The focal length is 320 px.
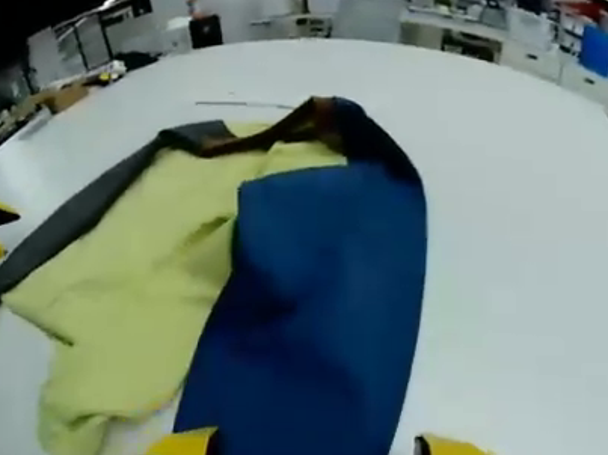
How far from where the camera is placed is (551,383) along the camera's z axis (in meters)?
0.118

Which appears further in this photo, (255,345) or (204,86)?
(204,86)

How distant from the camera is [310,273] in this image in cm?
17.4

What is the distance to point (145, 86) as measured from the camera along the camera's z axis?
75.9cm

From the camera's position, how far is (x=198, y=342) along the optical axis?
0.161 meters

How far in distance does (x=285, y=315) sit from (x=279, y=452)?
6.9cm

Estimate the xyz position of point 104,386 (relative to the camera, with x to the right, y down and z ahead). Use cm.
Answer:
(-11.9, 8.7, 14.3)

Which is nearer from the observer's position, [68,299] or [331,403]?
[331,403]

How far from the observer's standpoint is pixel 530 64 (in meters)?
1.436

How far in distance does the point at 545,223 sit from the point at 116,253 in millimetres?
352

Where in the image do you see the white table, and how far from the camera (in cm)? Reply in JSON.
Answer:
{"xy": [536, 247], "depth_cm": 19.1}

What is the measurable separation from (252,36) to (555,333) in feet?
9.921

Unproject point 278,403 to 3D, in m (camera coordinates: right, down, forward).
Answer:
(-0.012, 0.080, 0.131)

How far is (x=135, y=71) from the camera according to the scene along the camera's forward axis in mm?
1134

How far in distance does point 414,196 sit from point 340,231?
0.076 metres

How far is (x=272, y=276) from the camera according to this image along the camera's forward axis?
0.166m

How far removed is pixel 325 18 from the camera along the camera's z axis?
2.009 meters

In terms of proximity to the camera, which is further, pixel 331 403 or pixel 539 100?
pixel 539 100
